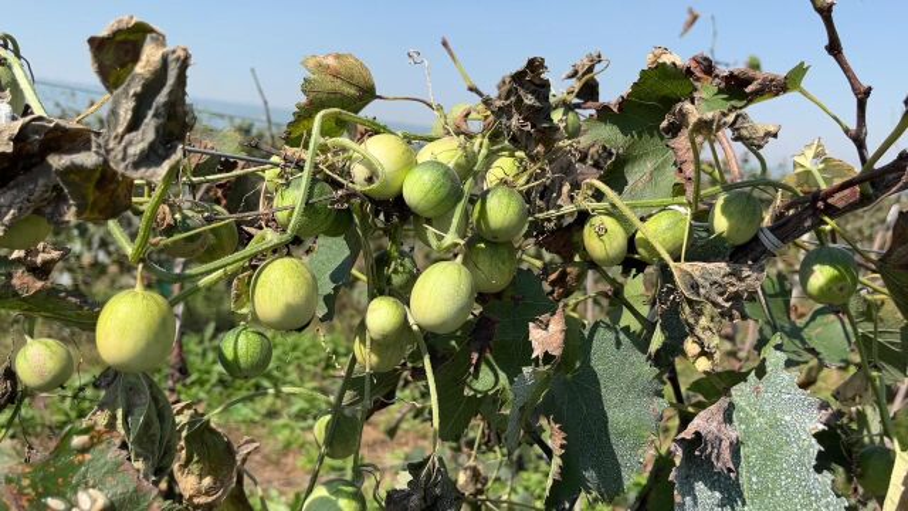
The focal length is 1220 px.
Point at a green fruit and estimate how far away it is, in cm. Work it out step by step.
Pixel: (135, 331)
Edge pixels: (119, 369), (152, 291)
Span in the image = √((152 − 119)² + (369 − 291)²) = 85 px
True span ≈ 4.8 cm
Depth = focal length × true span / span in the image = 1220 × 4.8 / 85 = 68.9 cm
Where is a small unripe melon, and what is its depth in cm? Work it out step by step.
Pixel: (284, 294)
Edge pixels: (284, 257), (284, 330)
Span in the image = 330 − 257 = 73 px
True span ≈ 4.5 cm
Depth = focal length × true span / span in the image = 1220 × 4.5 / 73 = 75.2 cm
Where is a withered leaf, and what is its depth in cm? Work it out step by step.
Pixel: (149, 115)
Edge pixels: (132, 178), (162, 40)
Span in the image = √((162 − 132)² + (178 − 40)²) = 141 px
True span ≈ 7.4 cm
Depth = focal length × true span / span in the image = 1220 × 7.4 / 141 = 64.0 cm
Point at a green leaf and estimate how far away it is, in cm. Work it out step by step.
Pixel: (603, 416)
Edge pixels: (588, 491), (622, 331)
Span in the image = √((622 − 588)² + (491 − 331)²) = 164 px
True span ≈ 11.4 cm
Depth = focal length × true span / span in the image = 1220 × 11.4 / 164 = 84.8 cm
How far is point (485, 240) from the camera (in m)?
0.821
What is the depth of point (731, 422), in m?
0.809
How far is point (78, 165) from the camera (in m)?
0.657
